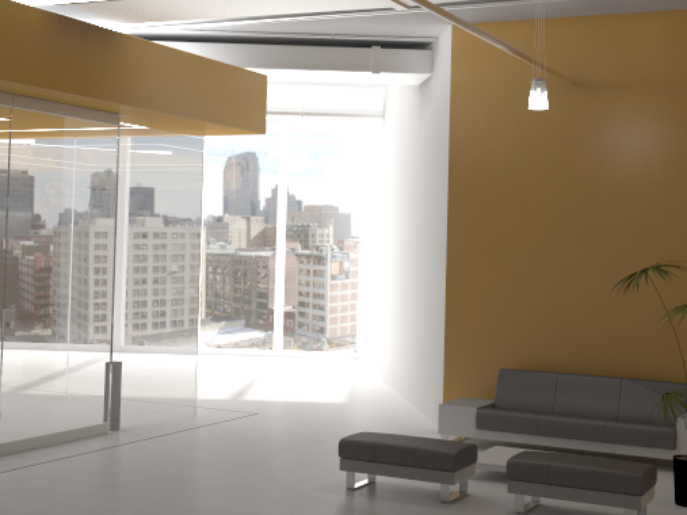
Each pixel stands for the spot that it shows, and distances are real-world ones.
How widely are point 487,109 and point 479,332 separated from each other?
2.44 metres

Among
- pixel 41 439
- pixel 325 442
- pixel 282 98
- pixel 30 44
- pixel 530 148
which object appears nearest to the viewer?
pixel 30 44

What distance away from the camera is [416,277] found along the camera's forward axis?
15.4m

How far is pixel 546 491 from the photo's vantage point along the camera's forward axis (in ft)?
30.5

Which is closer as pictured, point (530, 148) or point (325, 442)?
point (325, 442)

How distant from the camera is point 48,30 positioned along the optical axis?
10.3 m

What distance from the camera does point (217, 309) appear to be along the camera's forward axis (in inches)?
838

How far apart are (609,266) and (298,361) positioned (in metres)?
8.92

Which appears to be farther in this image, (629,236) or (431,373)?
(431,373)

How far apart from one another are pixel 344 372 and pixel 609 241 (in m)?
7.34

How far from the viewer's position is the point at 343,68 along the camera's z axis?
14.5 m

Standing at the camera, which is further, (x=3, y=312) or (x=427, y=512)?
(x=3, y=312)

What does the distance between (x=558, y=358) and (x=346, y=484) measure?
12.5ft

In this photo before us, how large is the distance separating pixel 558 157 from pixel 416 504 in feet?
16.0

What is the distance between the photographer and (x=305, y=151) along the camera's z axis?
21405 millimetres

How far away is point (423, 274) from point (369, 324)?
519 cm

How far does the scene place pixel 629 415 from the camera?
40.0 ft

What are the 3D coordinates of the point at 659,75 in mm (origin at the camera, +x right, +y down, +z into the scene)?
(3213, -1872, 12579)

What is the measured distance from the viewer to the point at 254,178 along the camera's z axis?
2132cm

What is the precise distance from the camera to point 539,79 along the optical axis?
10.9 metres

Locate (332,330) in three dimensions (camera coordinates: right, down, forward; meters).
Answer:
(-0.20, 1.28, 21.49)

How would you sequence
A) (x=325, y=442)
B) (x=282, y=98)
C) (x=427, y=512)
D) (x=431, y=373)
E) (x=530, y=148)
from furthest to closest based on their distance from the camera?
(x=282, y=98) > (x=431, y=373) > (x=530, y=148) > (x=325, y=442) > (x=427, y=512)

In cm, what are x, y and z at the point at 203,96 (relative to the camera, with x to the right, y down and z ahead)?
(-150, -173, 1281)
